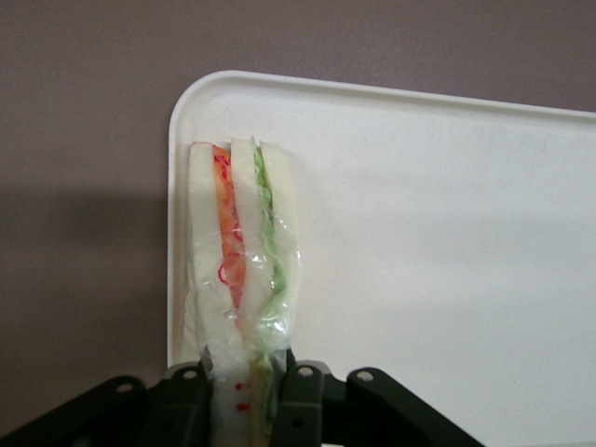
Of the spot at pixel (556,111) and the spot at pixel (82,173), the more distant from the viewpoint is the spot at pixel (556,111).
In this image, the depth of the spot at pixel (48,162) is roughly 0.191 meters.
The direct distance between the spot at pixel (82,173) and the spot at pixel (28,177) works out to 0.027 meters.
The 3D distance between the spot at pixel (48,162) and the spot at pixel (243,409) comes to 0.167 meters.
As the crow flies, the spot at pixel (250,191) to the spot at pixel (556,111) is 0.202 meters.
